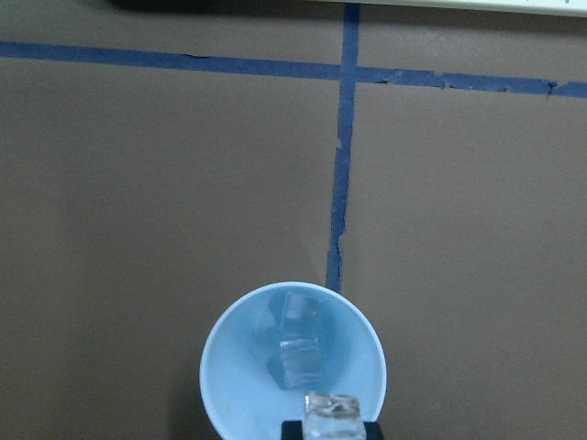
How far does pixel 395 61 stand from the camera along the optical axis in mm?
264

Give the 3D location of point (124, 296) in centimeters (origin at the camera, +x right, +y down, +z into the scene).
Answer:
(-10.4, 4.8, 25.8)

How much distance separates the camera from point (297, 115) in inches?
10.34

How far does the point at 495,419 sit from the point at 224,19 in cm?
29.6

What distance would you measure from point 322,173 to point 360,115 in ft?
0.14

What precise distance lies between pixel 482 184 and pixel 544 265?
6.2cm

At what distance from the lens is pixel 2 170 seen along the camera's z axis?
0.858 feet

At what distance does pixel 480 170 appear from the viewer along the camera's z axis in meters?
0.26

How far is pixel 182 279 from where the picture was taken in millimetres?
259

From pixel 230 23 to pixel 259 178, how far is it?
0.10 meters

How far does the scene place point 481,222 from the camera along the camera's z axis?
10.23 inches

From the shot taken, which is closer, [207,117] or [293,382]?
[293,382]

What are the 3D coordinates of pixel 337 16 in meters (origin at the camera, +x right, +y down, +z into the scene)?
(0.026, -0.126, 0.265)

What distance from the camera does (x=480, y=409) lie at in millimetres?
255

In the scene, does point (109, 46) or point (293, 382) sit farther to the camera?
point (109, 46)

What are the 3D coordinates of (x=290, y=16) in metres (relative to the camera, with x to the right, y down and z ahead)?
(-0.003, -0.127, 0.265)

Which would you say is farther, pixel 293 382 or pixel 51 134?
pixel 51 134

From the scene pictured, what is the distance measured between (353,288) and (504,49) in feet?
0.58

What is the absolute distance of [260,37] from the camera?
0.27 metres

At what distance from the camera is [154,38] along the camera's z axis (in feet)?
0.87

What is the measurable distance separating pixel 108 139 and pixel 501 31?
9.98 inches
